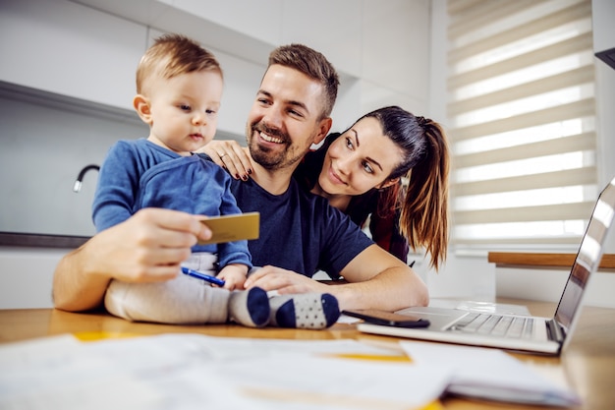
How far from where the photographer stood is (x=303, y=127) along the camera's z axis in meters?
1.32

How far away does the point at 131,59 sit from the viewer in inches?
83.9

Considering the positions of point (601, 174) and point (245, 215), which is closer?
point (245, 215)

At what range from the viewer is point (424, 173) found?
1.66 metres

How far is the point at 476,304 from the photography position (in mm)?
1385

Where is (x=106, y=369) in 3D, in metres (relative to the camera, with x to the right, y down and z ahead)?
(-0.16, 0.13, 0.36)

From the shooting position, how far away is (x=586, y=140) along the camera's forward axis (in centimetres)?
242

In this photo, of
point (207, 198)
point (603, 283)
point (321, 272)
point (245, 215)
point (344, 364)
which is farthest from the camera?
point (321, 272)

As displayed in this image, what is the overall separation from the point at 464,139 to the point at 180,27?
1908 mm

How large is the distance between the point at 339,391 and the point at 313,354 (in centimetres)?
12

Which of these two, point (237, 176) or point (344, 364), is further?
point (237, 176)

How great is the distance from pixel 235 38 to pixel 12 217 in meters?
1.38

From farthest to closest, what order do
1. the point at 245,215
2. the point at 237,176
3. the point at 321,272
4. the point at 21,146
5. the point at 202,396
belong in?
the point at 321,272 > the point at 21,146 > the point at 237,176 > the point at 245,215 > the point at 202,396

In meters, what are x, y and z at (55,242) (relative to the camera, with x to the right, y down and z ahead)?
(-0.97, 0.14, 1.72)

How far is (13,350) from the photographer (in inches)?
16.2

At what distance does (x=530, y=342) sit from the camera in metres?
0.58

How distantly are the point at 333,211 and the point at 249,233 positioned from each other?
2.68ft

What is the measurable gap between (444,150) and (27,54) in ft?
5.71

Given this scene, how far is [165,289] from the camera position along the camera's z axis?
620 mm

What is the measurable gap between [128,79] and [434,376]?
2.11 metres

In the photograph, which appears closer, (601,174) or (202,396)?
(202,396)

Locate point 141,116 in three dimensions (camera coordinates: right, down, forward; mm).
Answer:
(-358, -191, 968)

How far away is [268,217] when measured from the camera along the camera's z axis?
4.22ft
